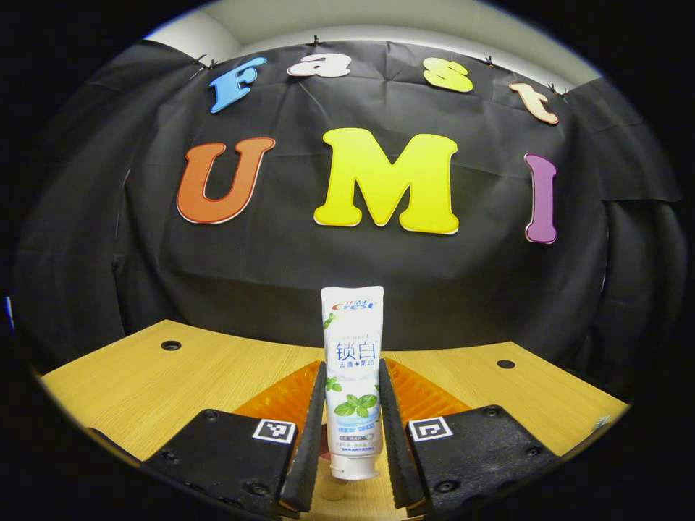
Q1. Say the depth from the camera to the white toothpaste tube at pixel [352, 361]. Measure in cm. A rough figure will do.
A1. 12 cm

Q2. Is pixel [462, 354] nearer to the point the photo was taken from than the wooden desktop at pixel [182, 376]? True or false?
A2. false

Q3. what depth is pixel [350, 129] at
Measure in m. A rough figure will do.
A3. 0.49 m

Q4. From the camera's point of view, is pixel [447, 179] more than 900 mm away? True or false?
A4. false

